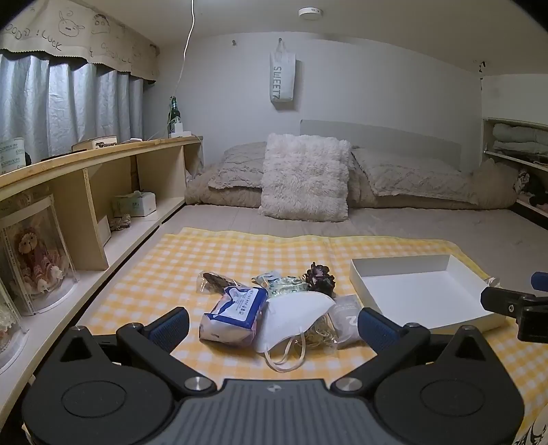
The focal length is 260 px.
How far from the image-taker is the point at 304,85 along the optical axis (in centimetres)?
121.8

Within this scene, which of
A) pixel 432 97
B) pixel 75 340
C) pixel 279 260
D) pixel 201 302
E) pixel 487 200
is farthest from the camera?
pixel 432 97

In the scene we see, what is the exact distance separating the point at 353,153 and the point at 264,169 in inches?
24.49

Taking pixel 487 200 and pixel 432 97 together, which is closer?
pixel 487 200

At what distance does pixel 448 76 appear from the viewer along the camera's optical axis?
1.112m

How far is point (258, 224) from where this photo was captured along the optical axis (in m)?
0.947

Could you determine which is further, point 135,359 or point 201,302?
point 201,302

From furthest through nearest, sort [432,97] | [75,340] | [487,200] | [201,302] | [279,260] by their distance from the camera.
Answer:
[432,97] > [487,200] > [279,260] > [201,302] > [75,340]

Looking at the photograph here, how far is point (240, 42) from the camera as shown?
1.091 metres

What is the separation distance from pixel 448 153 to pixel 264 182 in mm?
1336

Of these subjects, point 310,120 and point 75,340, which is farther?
point 310,120

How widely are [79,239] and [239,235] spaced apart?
49.2cm

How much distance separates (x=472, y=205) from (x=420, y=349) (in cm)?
150.1

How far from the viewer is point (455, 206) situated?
43.84 inches

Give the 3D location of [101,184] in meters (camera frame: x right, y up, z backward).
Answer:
(-0.654, 0.247, -0.788)

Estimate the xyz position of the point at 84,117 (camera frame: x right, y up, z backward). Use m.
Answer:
(-0.719, 0.502, -0.672)

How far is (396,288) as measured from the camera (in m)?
0.552

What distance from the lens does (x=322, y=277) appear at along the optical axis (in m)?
0.523

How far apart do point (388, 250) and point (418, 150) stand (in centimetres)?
106.4

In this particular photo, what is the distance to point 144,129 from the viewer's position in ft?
4.208

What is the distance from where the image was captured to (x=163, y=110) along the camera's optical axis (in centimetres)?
124.6

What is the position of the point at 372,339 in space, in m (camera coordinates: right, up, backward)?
(0.050, -0.046, -0.118)

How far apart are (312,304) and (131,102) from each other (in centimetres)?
133.1
